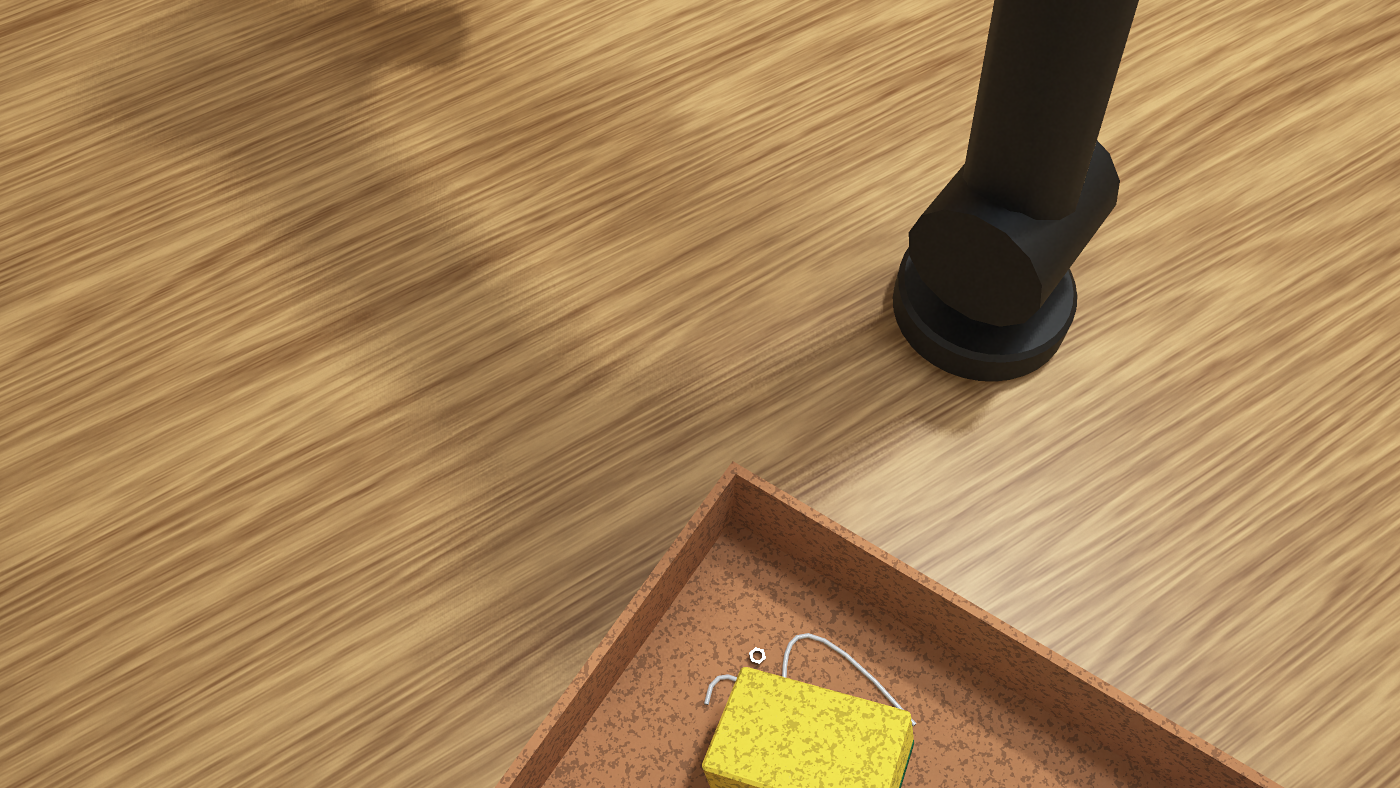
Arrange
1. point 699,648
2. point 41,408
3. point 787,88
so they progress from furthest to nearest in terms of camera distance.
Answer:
1. point 787,88
2. point 41,408
3. point 699,648

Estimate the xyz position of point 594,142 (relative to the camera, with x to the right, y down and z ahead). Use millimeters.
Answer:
(-88, -210, 1031)

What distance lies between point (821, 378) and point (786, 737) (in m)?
0.298

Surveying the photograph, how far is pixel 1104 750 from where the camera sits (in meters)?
0.782

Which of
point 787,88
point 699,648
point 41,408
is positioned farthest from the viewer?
point 787,88

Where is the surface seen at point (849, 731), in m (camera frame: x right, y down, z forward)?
(0.086, 0.193, 0.708)

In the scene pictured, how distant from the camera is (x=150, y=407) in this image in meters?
0.896

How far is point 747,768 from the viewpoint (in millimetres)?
704

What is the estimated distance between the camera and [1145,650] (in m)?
0.818

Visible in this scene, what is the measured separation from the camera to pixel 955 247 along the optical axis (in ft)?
2.717

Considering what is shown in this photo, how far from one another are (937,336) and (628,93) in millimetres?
357

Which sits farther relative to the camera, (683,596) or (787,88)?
(787,88)

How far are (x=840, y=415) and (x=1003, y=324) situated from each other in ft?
0.440

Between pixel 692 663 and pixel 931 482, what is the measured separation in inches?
8.51

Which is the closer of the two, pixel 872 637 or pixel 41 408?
pixel 872 637

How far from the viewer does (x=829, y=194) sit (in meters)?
1.008

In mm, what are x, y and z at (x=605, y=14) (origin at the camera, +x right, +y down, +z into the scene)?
(-85, -340, 1107)

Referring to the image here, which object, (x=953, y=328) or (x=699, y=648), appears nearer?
(x=699, y=648)

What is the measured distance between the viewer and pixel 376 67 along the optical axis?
1069 mm

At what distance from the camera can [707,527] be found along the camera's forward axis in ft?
2.631

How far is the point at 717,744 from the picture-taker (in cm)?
71.7

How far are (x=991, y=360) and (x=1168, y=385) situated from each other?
0.143 metres

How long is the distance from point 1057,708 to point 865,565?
0.150 meters
